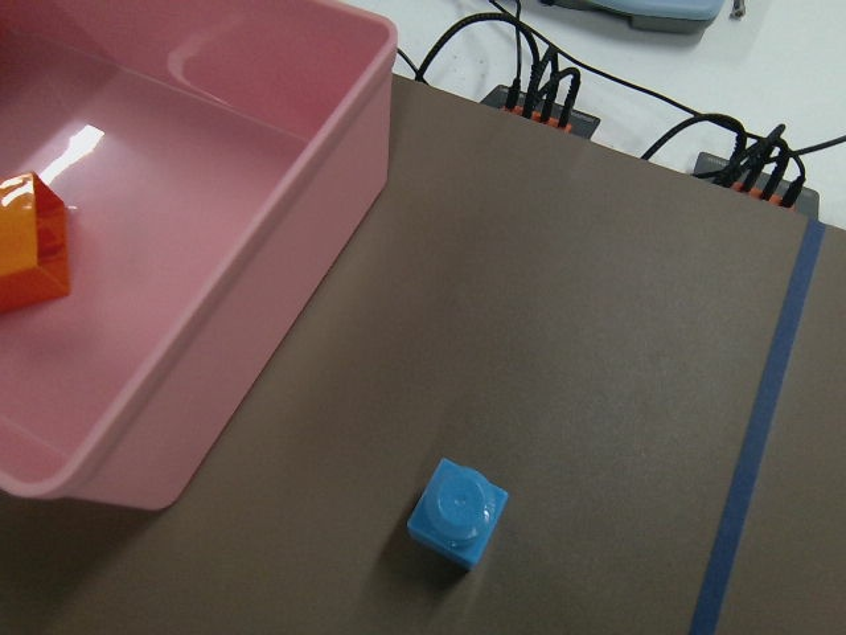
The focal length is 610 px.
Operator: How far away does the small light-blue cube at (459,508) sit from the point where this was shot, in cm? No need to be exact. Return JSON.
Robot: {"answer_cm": 23}
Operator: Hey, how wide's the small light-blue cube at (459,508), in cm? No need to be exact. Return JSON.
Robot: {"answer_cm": 3}
